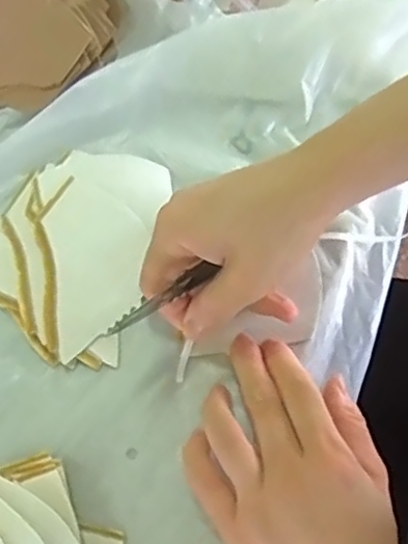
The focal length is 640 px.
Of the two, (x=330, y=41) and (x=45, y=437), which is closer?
(x=45, y=437)

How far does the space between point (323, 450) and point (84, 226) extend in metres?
0.180

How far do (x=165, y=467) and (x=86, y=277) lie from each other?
113 mm

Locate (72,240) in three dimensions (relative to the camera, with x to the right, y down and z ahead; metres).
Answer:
(-0.074, -0.018, 0.366)

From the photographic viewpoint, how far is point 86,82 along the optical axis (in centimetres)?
39.1

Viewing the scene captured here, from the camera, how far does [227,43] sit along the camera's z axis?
1.312 feet

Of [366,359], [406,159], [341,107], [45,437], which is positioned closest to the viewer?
[406,159]

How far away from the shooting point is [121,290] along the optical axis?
0.357 metres

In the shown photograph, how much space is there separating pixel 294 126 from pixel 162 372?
6.70 inches

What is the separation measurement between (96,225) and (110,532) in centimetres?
16.7

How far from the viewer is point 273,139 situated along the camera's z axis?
0.392 meters

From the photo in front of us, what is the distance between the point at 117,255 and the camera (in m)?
0.361

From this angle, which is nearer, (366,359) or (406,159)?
(406,159)

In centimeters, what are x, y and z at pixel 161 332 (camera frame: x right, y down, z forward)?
(-2.4, 3.4, 35.6)

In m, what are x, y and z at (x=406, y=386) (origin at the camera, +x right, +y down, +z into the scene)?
(0.168, 0.095, 0.526)

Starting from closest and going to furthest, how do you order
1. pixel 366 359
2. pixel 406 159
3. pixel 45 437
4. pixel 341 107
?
pixel 406 159
pixel 45 437
pixel 366 359
pixel 341 107

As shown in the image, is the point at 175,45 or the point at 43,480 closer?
the point at 43,480

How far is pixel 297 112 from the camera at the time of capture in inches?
15.69

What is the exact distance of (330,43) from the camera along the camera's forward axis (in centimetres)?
39.9

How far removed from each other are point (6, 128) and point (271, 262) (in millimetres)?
192

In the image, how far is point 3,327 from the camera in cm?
36.0

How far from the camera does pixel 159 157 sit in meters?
0.390

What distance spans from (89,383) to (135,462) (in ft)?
0.163
